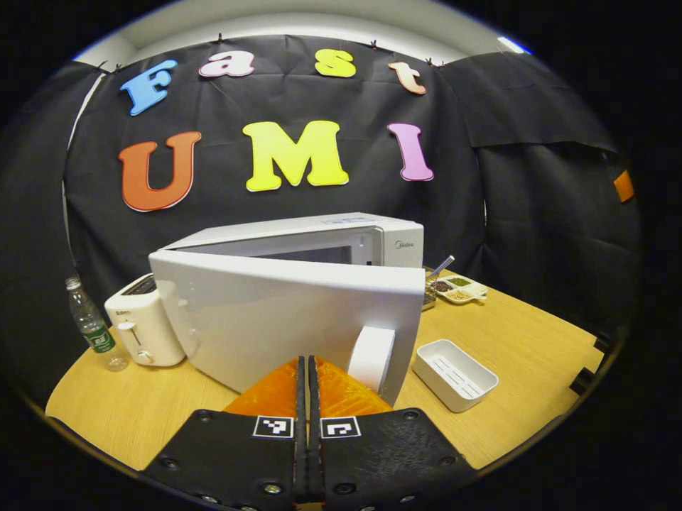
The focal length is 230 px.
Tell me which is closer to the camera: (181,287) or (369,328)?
(369,328)

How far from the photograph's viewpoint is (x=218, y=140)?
0.563 metres

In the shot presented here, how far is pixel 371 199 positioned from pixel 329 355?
717mm

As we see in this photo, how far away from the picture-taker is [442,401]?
22.2cm

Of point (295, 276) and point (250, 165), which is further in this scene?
point (250, 165)

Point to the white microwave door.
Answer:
(286, 319)

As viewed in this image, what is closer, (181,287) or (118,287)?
(181,287)

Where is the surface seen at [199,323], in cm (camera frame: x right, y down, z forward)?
(-15.5, 8.7, 20.6)

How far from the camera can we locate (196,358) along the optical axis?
0.836ft

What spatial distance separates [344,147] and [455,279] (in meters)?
0.616

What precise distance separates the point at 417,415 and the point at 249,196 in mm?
713

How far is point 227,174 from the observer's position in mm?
599

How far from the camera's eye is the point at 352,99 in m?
0.702

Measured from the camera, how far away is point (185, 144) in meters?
0.514

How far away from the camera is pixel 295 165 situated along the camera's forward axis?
0.681 metres

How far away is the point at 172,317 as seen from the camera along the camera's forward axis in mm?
240

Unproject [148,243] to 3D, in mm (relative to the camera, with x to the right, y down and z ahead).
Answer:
(-583, -47, 508)

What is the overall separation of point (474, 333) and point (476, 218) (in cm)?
72.9
